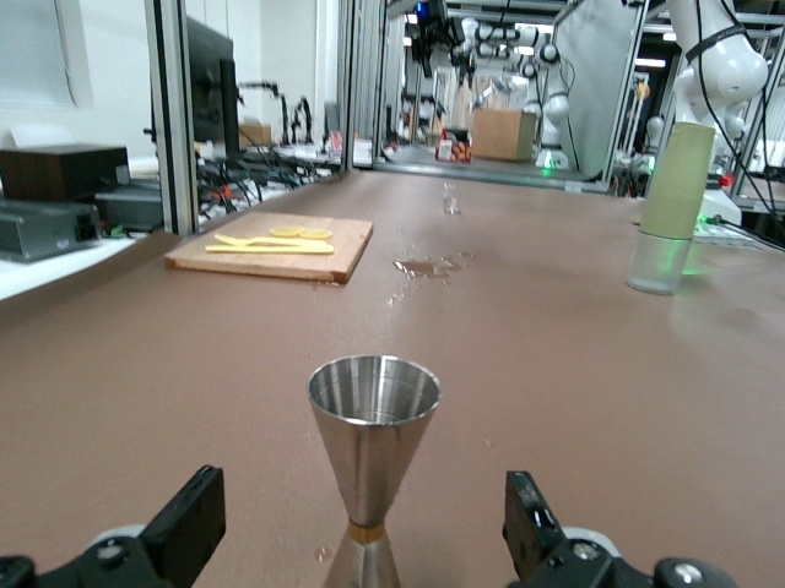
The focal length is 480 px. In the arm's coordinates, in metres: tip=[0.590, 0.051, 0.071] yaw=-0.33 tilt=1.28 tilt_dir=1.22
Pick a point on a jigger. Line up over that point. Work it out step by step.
Jigger: pixel (373, 453)
Where the gripper would land: (366, 478)
Error right in the picture ~ 0.002 m
Error up in the picture ~ -0.003 m
Picture right, in the arm's axes = (cos(yaw), sin(yaw)) = (cos(-0.33), sin(-0.33)) = (0.946, -0.324)
Picture up, in the arm's axes = (-sin(yaw), cos(yaw)) = (0.324, 0.946)
Move = error right * picture right + error up * picture up = 0.002 * (0.946, -0.324) + (-0.003) * (0.324, 0.946) = (0.001, -0.003) m
Goal = tip + move = (0.590, 0.051) + (0.001, -0.003) = (0.591, 0.048) m
Distance to move = sqrt(0.001**2 + (-0.003)**2) = 0.003 m
Lined up before the move (within 0.02 m)? 0.003 < 0.02, so yes
